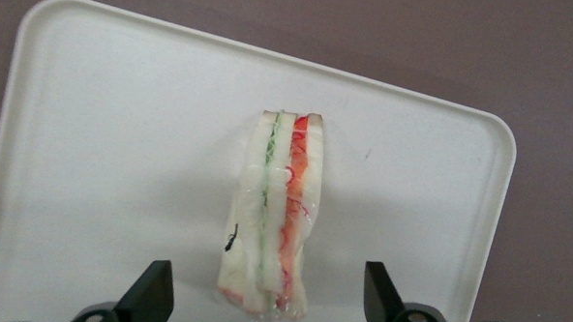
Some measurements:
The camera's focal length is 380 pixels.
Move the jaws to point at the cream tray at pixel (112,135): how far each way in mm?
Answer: Left: 123 millimetres; up: 45 millimetres
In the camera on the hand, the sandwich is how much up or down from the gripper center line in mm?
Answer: Up: 8 millimetres
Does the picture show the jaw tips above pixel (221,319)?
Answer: Yes
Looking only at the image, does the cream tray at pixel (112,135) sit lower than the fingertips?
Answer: No
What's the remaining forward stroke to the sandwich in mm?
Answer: Approximately 51 millimetres
